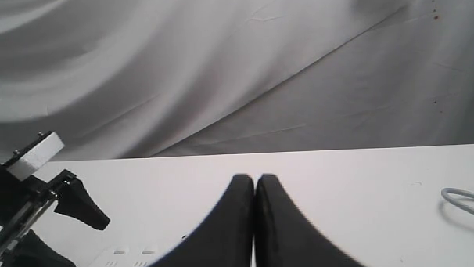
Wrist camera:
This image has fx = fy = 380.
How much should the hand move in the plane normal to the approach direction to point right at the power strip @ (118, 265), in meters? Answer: left by 0.159, down by 0.266
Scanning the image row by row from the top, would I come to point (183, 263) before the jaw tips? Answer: no
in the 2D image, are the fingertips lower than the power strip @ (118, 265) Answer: no
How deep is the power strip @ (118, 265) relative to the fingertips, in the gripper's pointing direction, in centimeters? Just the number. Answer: 28.2
